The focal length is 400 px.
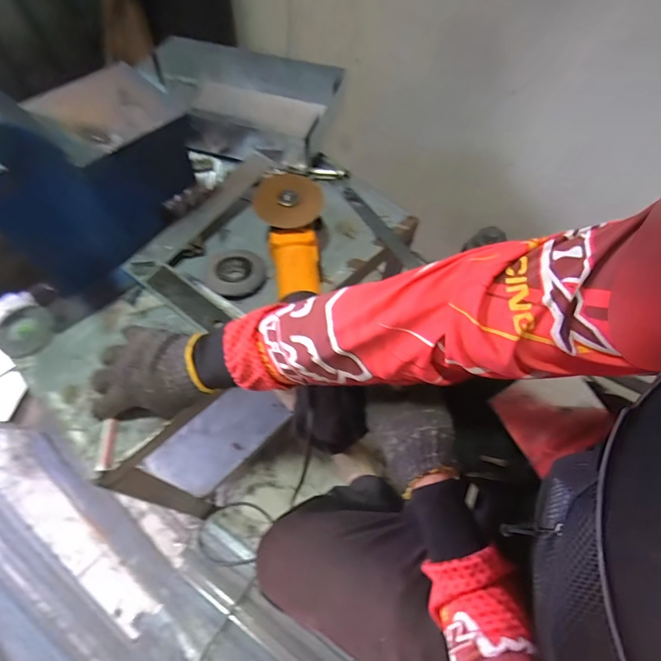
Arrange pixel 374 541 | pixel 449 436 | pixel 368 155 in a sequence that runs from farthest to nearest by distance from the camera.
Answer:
pixel 368 155, pixel 374 541, pixel 449 436

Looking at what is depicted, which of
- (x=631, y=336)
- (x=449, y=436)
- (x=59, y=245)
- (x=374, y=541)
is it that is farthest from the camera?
(x=59, y=245)

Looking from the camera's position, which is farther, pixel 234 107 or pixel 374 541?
pixel 234 107

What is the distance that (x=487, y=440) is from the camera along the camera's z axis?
474 millimetres

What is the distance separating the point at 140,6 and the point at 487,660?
1.734m

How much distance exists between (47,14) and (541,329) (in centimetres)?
165.6

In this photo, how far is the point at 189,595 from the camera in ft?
2.735

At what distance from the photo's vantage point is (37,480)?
926 millimetres

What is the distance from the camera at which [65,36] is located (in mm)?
1246

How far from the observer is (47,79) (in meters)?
1.263

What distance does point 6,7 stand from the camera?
3.680 feet

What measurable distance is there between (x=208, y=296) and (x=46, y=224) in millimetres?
209

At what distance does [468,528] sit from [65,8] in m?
1.718

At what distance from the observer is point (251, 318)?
392mm

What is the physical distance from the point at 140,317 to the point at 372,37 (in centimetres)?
98.4

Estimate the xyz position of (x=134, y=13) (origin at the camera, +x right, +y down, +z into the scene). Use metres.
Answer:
(-0.603, -0.971, 1.216)

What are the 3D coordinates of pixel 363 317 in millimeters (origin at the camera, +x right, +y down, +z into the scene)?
(27, -10, 328)

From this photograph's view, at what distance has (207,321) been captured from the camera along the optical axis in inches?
21.55

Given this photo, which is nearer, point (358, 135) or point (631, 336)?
point (631, 336)

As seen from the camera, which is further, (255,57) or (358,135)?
(358,135)

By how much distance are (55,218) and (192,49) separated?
1.727ft

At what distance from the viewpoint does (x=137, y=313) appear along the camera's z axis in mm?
563

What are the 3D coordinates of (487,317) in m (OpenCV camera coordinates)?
(0.111, -0.009, 0.284)
